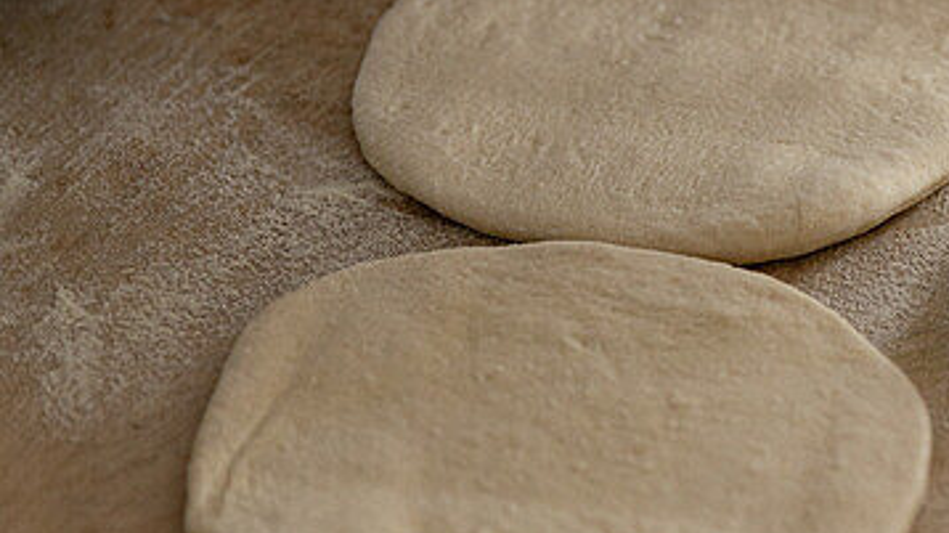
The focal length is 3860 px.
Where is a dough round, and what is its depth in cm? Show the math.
Pixel: (555, 468)
Edge pixels: (194, 462), (923, 473)
Apparent span = √((923 − 194)² + (473 − 462)²) = 729 px
Physical span ≈ 13.5 cm
Depth = focal length × physical span ÷ apparent span = 3860 × 13.5 ÷ 729 = 71.5 cm
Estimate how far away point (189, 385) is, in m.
0.743
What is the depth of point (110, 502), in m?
0.718
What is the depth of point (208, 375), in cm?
74.5
